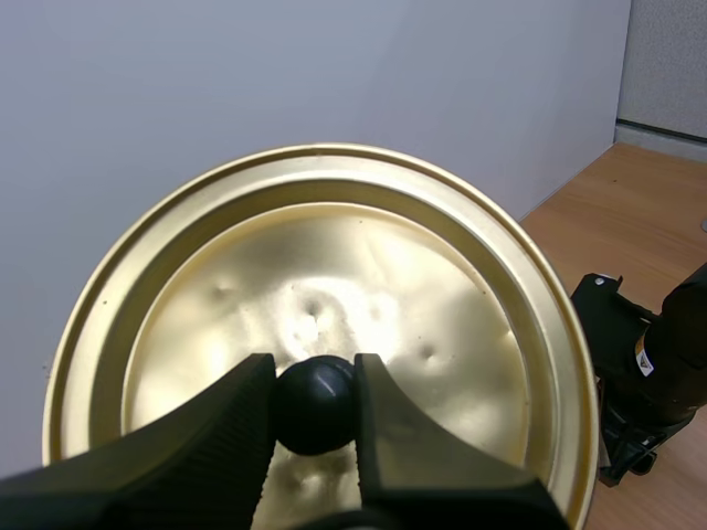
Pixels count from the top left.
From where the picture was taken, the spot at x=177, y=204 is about 14.7 centimetres away.
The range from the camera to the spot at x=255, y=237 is 15.4 centimetres.
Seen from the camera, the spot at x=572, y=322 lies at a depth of 13.5 centimetres.
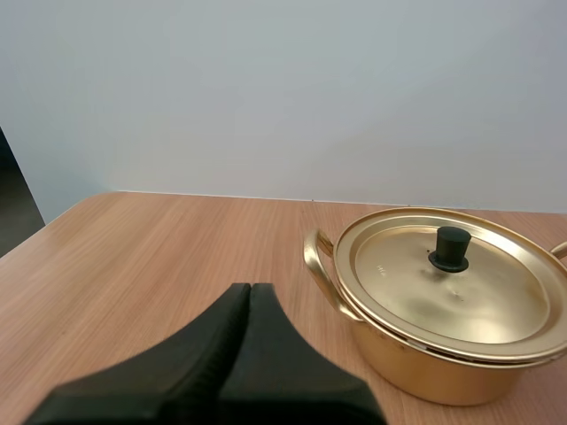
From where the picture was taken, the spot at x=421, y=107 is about 42.5 centimetres away.
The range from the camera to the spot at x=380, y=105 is 42.9 centimetres.
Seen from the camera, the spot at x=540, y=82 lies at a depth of 39.8 centimetres.
